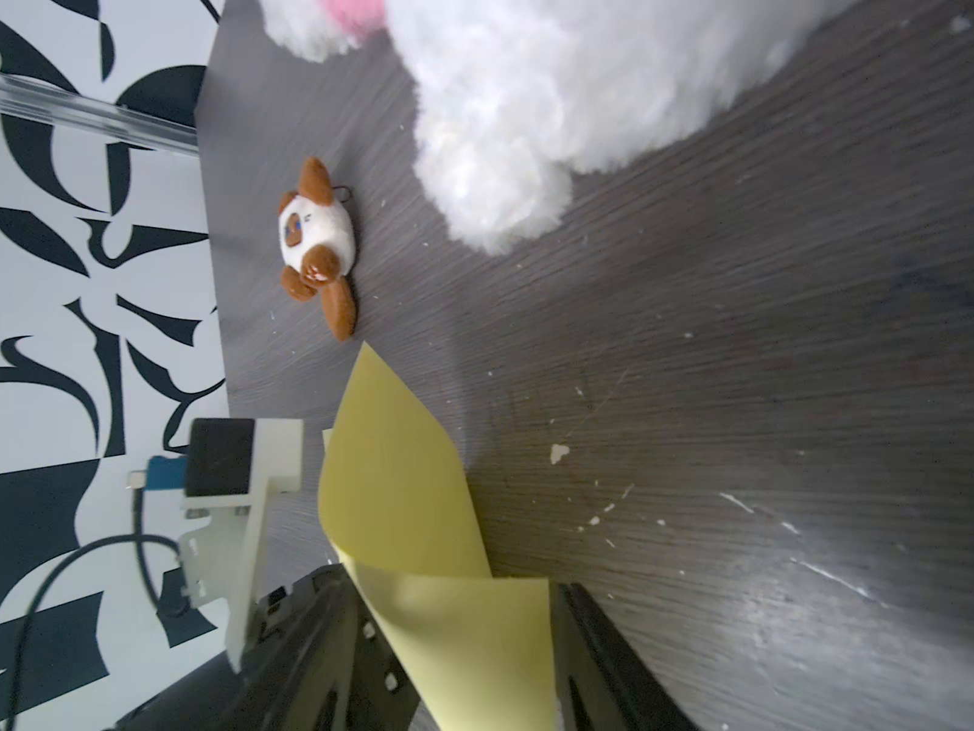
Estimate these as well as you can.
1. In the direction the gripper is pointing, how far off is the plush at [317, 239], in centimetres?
21.5 cm
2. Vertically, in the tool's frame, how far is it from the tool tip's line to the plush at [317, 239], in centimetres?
up: 3.8 cm
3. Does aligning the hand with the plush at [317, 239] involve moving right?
nope
